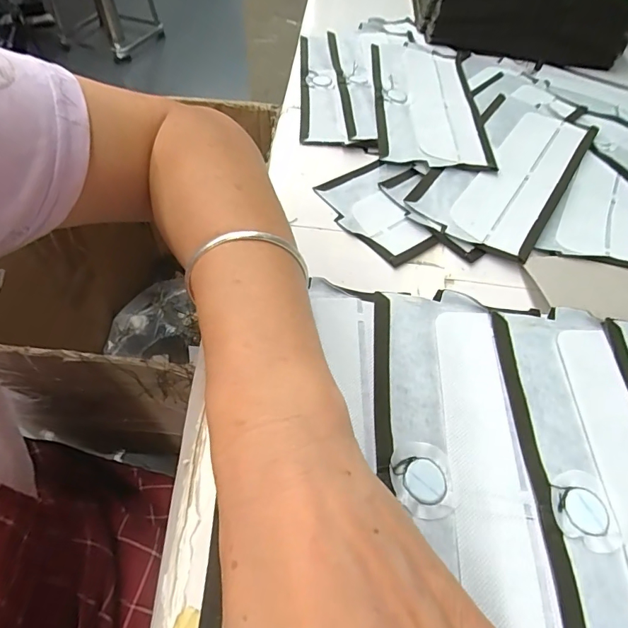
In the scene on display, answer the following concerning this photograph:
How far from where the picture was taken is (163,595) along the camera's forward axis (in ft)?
0.612

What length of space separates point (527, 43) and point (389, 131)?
254 mm

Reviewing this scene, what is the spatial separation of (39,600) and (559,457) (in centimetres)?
32.3

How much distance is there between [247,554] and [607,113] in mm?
555

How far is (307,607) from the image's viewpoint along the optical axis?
0.131 m

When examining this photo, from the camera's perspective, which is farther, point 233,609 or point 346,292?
point 346,292

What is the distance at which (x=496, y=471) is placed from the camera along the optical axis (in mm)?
224

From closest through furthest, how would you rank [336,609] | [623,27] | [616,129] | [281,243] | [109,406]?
1. [336,609]
2. [281,243]
3. [109,406]
4. [616,129]
5. [623,27]

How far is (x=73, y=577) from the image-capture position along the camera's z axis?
1.004 feet

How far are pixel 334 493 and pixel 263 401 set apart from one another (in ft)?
0.133

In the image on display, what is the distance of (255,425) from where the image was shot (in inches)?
6.20

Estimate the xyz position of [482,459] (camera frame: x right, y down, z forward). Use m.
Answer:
(0.087, 0.075, 0.227)

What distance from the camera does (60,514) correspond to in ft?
1.093

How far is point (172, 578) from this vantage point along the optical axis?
7.48 inches

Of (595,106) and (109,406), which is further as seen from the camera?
(595,106)

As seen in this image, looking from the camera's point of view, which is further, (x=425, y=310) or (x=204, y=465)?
(x=425, y=310)

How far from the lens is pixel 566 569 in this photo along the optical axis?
198mm

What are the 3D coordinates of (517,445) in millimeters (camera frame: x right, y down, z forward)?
(107, 69, 232)

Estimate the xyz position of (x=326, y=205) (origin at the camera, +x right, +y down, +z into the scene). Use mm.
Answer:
(10, -92, 371)

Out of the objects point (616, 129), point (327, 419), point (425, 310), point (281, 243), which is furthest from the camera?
point (616, 129)

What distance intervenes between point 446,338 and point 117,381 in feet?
0.829

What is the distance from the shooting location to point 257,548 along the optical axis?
0.142m
